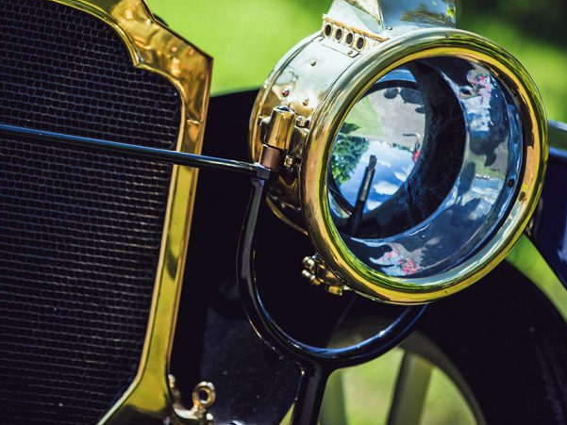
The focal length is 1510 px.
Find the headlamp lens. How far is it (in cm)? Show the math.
Position in the image: (425, 167)
Edges: (374, 269), (477, 63)
Size in the image = sqrt((477 - 374)**2 + (269 - 63)**2) = 230 px
Physical size ~ 18.9 cm
Depth = focal length * physical size / size in the image = 1510 * 18.9 / 230 = 124.1 cm
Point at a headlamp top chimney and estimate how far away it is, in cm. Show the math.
Position in the image: (388, 5)
Edges: (331, 6), (456, 4)
Size in the image = sqrt((456 - 331)**2 + (6 - 4)**2) = 125 px
Physical size ~ 10.2 cm
Depth = focal length * physical size / size in the image = 1510 * 10.2 / 125 = 123.2 cm
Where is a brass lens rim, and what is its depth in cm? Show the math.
Position in the image: (335, 121)
Edges: (359, 292), (478, 36)
Size in the image = sqrt((478 - 359)**2 + (292 - 36)**2) = 282 px
Physical size ~ 21.9 cm
Depth = focal length * physical size / size in the image = 1510 * 21.9 / 282 = 117.3 cm
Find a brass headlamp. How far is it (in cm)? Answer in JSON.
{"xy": [401, 143], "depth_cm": 123.7}
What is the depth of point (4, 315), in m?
1.268
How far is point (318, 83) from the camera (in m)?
1.221
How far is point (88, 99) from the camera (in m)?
1.244
